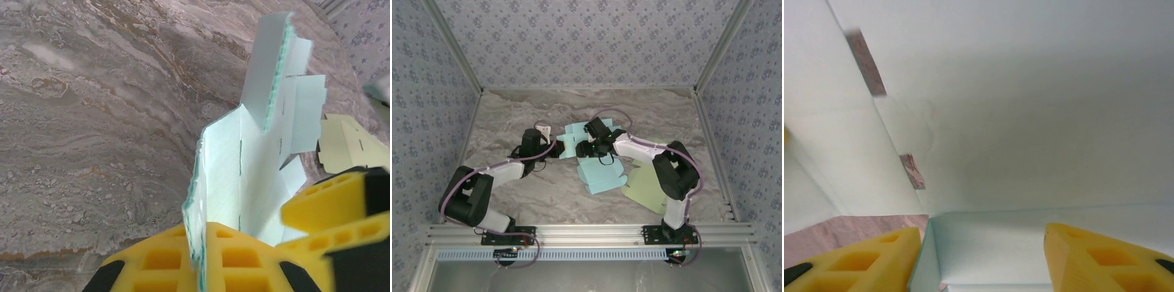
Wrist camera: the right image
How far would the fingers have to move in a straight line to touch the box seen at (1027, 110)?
Around 2.0 in.

